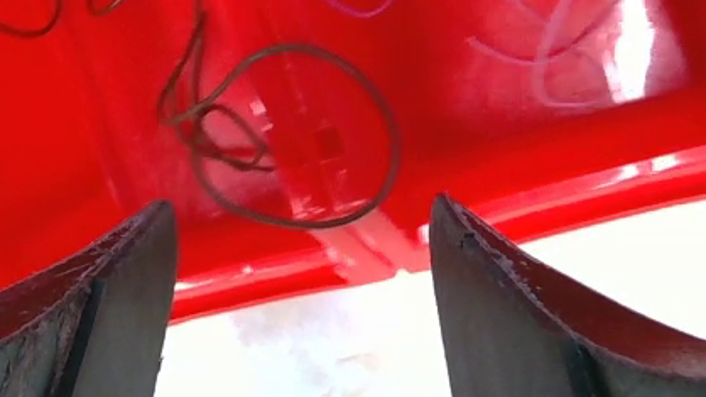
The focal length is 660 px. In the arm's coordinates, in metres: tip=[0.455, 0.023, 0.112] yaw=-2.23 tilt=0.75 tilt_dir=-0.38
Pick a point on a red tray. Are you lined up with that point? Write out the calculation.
Red tray: pixel (29, 142)
Spot straight below the gripper: (318, 196)
Error right in the image ≈ -0.113 m
Error up in the image ≈ -0.001 m
Image right, in the arm's axes = (cos(yaw), sin(yaw)) = (cos(-2.23), sin(-2.23)) = (-0.612, -0.790)
Image up, in the arm's axes = (-sin(yaw), cos(yaw)) = (0.790, -0.612)
Move = error right × image right + error up × image up = -0.113 × (-0.612, -0.790) + (-0.001) × (0.790, -0.612) = (0.068, 0.090) m
Goal = tip + move = (0.455, 0.023) + (0.068, 0.090) = (0.523, 0.113) m
Distance to move = √(0.068² + 0.090²) = 0.113 m
Lined up (within 0.02 m)? 0.113 ≥ 0.02, so no
